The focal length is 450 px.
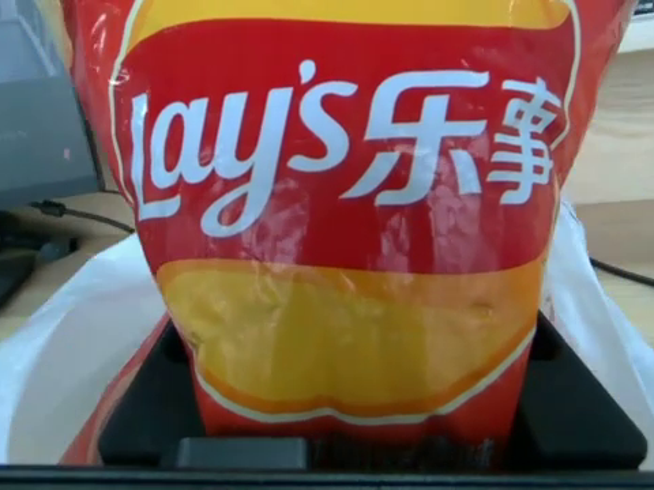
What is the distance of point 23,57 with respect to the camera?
0.350 metres

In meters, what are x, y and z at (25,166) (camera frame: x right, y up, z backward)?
(-0.257, 0.067, -0.368)

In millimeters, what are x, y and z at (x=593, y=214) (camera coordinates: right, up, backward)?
(255, 29, -431)

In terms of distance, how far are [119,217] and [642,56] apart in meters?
0.533

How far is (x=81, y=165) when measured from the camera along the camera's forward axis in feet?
1.233

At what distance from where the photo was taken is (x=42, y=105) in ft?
1.178

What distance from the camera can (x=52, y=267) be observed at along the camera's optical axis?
1.587ft

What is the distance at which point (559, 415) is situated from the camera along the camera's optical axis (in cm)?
7.1

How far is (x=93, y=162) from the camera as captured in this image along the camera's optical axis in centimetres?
37.9

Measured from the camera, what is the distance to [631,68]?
39.5cm

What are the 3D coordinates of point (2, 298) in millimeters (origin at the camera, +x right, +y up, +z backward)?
(-312, -52, -414)

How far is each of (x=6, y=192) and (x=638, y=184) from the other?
22.88 inches

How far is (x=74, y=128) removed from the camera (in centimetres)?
36.8

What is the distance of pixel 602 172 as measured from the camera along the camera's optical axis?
438 millimetres

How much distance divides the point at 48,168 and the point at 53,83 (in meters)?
0.070
